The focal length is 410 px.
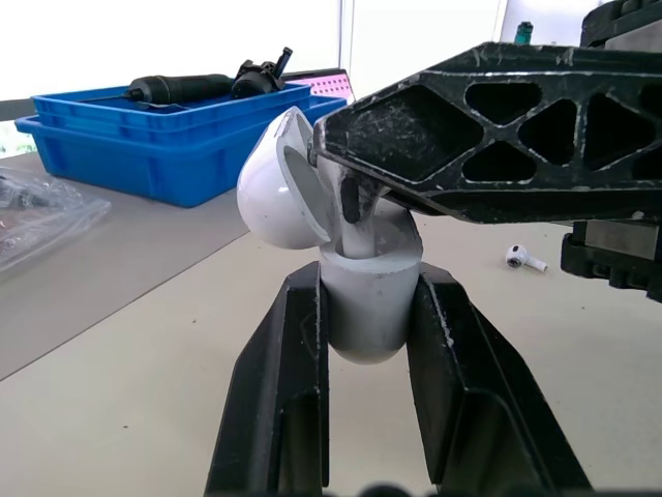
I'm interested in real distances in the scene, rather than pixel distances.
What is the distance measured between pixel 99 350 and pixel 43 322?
4.7 cm

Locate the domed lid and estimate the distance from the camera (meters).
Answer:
(273, 186), 0.064 meters

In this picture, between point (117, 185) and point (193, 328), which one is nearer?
point (193, 328)

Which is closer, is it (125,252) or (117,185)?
(125,252)

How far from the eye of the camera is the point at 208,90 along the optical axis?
22.19 inches

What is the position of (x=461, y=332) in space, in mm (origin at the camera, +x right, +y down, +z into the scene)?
(21, 14, 67)

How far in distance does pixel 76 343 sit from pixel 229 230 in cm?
15.4

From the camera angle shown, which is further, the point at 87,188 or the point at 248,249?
the point at 87,188

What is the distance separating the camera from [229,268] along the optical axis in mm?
288

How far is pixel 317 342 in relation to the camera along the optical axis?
64 mm

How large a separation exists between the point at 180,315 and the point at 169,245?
94 mm

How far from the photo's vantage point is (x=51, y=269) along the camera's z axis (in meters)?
0.275

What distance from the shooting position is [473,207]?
0.205 feet

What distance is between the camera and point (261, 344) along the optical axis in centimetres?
6.8

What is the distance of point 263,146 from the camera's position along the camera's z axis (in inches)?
2.71

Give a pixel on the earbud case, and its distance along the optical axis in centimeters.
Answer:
[366,312], 7.5 centimeters

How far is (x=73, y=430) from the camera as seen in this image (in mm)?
166

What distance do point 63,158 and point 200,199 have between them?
0.163 metres

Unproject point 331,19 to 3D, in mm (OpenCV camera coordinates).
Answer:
(-6, -703, 1237)
